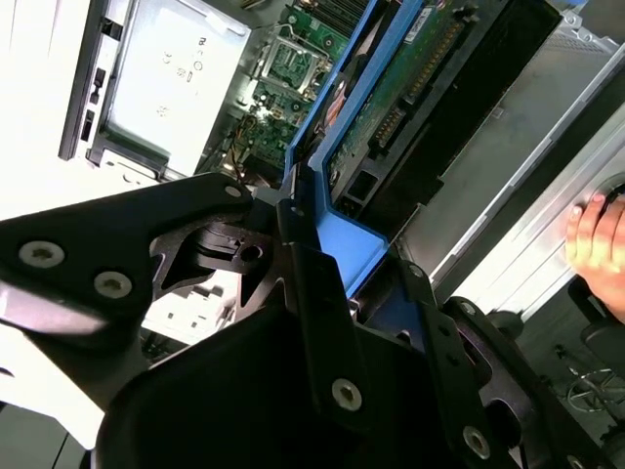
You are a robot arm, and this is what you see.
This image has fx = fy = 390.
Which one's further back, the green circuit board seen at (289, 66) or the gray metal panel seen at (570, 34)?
green circuit board
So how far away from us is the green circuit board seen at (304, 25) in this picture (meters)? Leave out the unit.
0.393
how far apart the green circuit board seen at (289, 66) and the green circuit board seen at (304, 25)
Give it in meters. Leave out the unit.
0.042
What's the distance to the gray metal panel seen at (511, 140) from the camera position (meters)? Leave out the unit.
0.361
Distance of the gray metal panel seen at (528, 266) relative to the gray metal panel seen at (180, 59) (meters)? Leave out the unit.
0.516
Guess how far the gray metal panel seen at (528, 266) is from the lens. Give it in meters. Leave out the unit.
0.547
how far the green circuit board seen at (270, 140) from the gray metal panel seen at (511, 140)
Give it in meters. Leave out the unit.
0.253
